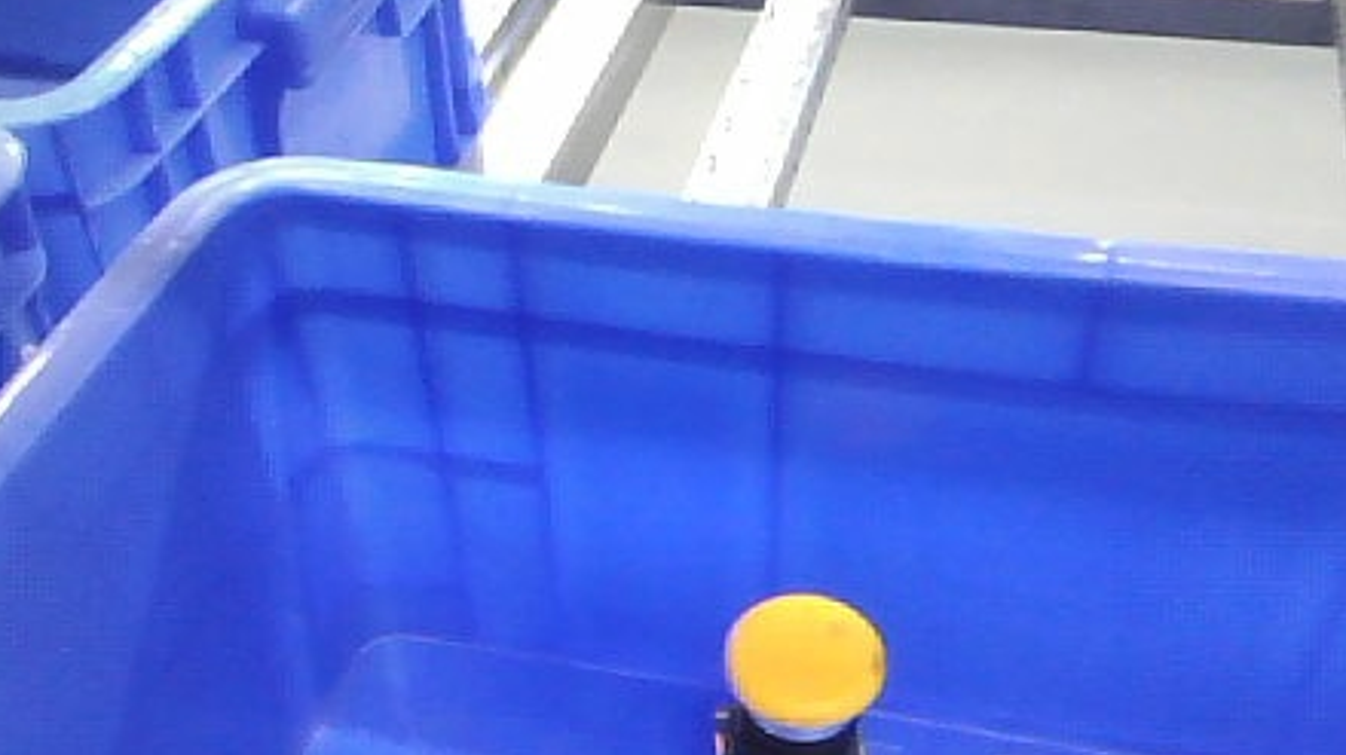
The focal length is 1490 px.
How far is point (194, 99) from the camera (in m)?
0.427
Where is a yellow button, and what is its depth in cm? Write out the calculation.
Location: (806, 655)
Edges: (726, 661), (885, 661)
Size in the image = 885 − 726 = 159 px
Actual size ≈ 3.6 cm
Distance = focal length × actual size ÷ size in the image = 1490 × 3.6 ÷ 159 = 33.7 cm
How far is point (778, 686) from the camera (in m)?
0.339
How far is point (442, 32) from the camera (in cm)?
60.7
